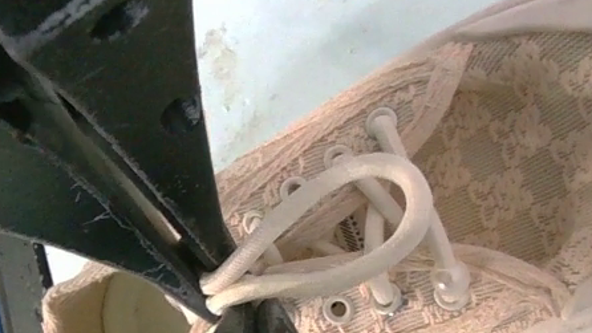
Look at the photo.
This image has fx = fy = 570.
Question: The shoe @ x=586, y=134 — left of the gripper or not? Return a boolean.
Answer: false

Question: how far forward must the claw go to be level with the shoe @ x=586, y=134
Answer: Moving straight along its axis, the tool tip reaches the level of the shoe @ x=586, y=134 after 2.7 centimeters.

